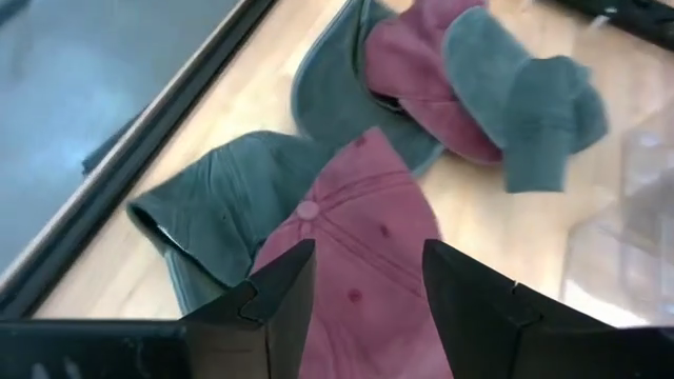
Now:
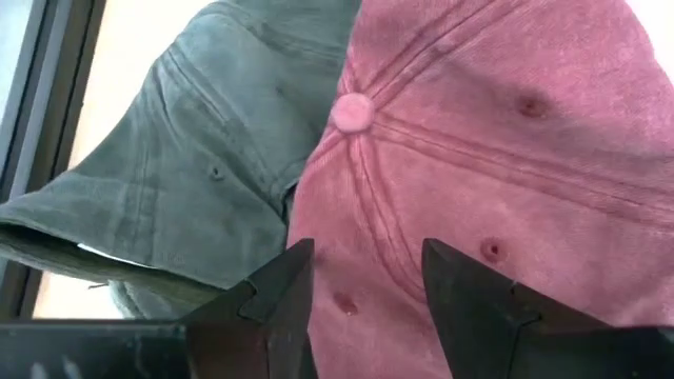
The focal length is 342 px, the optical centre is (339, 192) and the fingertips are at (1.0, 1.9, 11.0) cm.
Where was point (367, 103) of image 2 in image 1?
[316, 208]
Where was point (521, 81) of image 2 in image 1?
[384, 219]
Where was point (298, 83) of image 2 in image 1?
[285, 185]
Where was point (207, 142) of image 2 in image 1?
[226, 201]
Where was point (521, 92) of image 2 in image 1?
[384, 224]
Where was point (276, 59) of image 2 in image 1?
[278, 169]
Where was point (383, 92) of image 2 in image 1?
[326, 205]
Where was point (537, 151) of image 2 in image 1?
[388, 254]
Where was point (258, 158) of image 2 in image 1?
[250, 219]
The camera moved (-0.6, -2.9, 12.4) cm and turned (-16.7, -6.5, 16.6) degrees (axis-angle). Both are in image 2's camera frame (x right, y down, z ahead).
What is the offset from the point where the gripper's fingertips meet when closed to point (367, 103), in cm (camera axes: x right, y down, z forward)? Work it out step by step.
Same point in image 1: (316, 208)
Lens distortion: small
Without the rotation = (316, 208) rotated by (16.7, 6.5, -16.6) degrees = (345, 108)
Shift in x = 345 - 367 = -22 px
Pixels from centre = 345 - 339 = 6 px
Depth = (focal length × move right - pixels from centre × move ahead) / shift = (342 × (-0.6) - 6 × 12.4) / (-22) = (-205.2 - 74.4) / (-22) = -279.6 / (-22) = 12.7 cm
Right of the camera = (x - centre x) × depth / focal length = (367 - 339) × 12.7 / 342 = 1.0 cm
Down from the camera = (y - centre y) × depth / focal length = (103 - 192) × 12.7 / 342 = -3.3 cm
From the fingertips = (right, down, depth) - fingertips = (1.0, -3.3, 12.7) - (1.0, 1.9, 11.0) = (0.0, -5.2, 1.7) cm
Would the fingertips close on that exact spot? no
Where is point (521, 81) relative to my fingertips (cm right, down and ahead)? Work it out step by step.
Same point in image 1: (384, 219)
Lens distortion: small
Without the rotation = (384, 219) rotated by (16.7, 6.5, -16.6) degrees = (417, 98)
Shift in x = 417 - 521 = -104 px
Pixels from centre = 417 - 339 = 78 px
Depth = (focal length × move right - pixels from centre × move ahead) / shift = (342 × (-0.6) - 78 × 12.4) / (-104) = (-205.2 - 967.2) / (-104) = -1172.4 / (-104) = 11.3 cm
Right of the camera = (x - centre x) × depth / focal length = (521 - 339) × 11.3 / 342 = 6.0 cm
Down from the camera = (y - centre y) × depth / focal length = (81 - 192) × 11.3 / 342 = -3.7 cm
From the fingertips = (right, down, depth) - fingertips = (6.0, -3.7, 11.3) - (1.0, 1.9, 11.0) = (5.0, -5.6, 0.3) cm
Would the fingertips close on that exact spot? no
